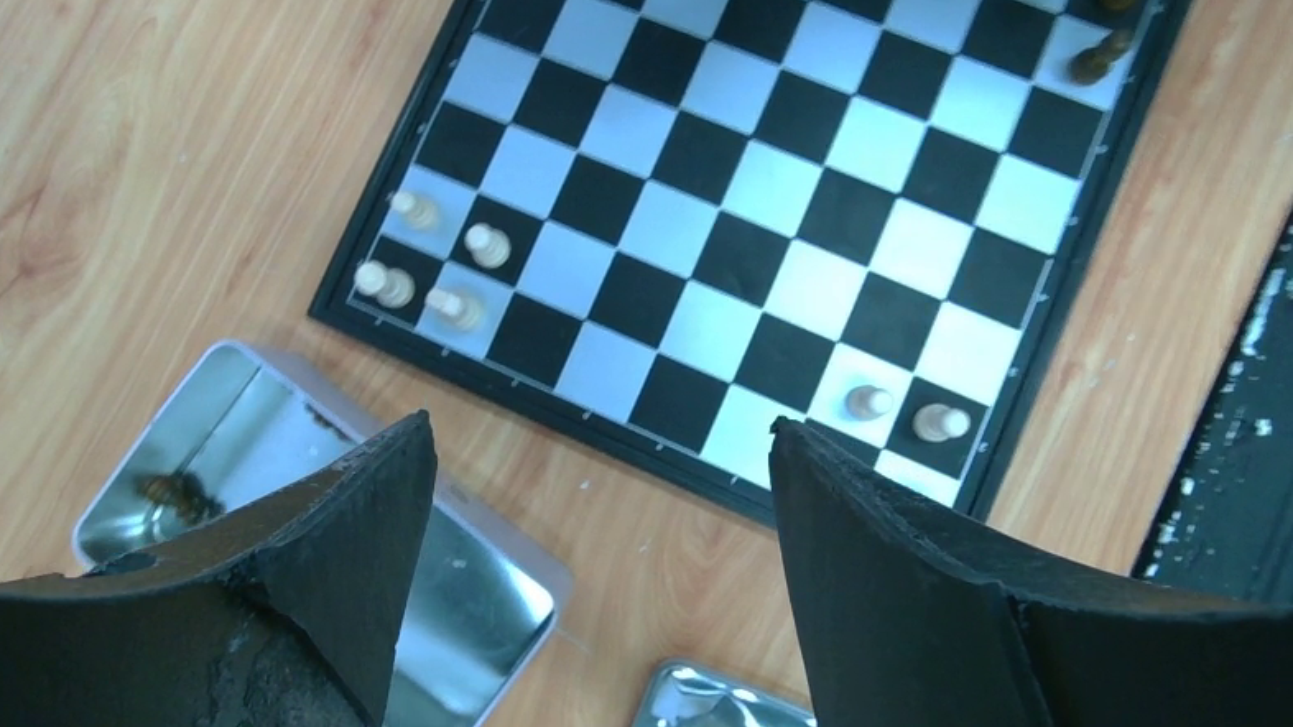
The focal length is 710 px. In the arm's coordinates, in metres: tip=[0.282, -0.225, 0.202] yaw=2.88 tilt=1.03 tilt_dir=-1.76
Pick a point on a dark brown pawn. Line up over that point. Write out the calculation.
Dark brown pawn: at (1091, 63)
Spot straight below the gripper: (646, 439)
Gap right in the image ≈ 0.194 m
Gap up in the image ≈ 0.164 m
Image right, in the arm's axes = (cos(yaw), sin(yaw)) = (cos(2.88), sin(2.88)) = (-0.966, 0.259)
Image up, in the arm's axes = (-sin(yaw), cos(yaw)) = (-0.259, -0.966)
Move = gap right × image right + gap up × image up = 0.194 × (-0.966, 0.259) + 0.164 × (-0.259, -0.966) = (-0.230, -0.108) m
Target = tip + move = (0.282, -0.225) + (-0.230, -0.108) = (0.052, -0.333) m
Length of the move = √((-0.230)² + (-0.108)²) = 0.254 m
Lined up already (within 0.02 m)? 0.254 ≥ 0.02, so no
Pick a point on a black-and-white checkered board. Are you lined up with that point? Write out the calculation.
Black-and-white checkered board: at (772, 148)
Spot straight below the gripper: (646, 439)
Gap right in the image ≈ 0.057 m
Gap up in the image ≈ 0.131 m
Image right, in the arm's axes = (cos(yaw), sin(yaw)) = (cos(2.88), sin(2.88)) = (-0.966, 0.259)
Image up, in the arm's axes = (-sin(yaw), cos(yaw)) = (-0.259, -0.966)
Move = gap right × image right + gap up × image up = 0.057 × (-0.966, 0.259) + 0.131 × (-0.259, -0.966) = (-0.089, -0.112) m
Target = tip + move = (0.282, -0.225) + (-0.089, -0.112) = (0.193, -0.337) m
Length of the move = √((-0.089)² + (-0.112)²) = 0.143 m
Lined up (within 0.02 m)? 0.143 ≥ 0.02, so no
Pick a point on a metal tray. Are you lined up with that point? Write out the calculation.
Metal tray: at (254, 423)
Spot straight below the gripper: (646, 439)
Gap right in the image ≈ -0.194 m
Gap up in the image ≈ 0.006 m
Image right, in the arm's axes = (cos(yaw), sin(yaw)) = (cos(2.88), sin(2.88)) = (-0.966, 0.259)
Image up, in the arm's axes = (-sin(yaw), cos(yaw)) = (-0.259, -0.966)
Move = gap right × image right + gap up × image up = -0.194 × (-0.966, 0.259) + 0.006 × (-0.259, -0.966) = (0.186, -0.056) m
Target = tip + move = (0.282, -0.225) + (0.186, -0.056) = (0.468, -0.281) m
Length of the move = √(0.186² + (-0.056)²) = 0.194 m
Lined up (within 0.02 m)? 0.194 ≥ 0.02, so no
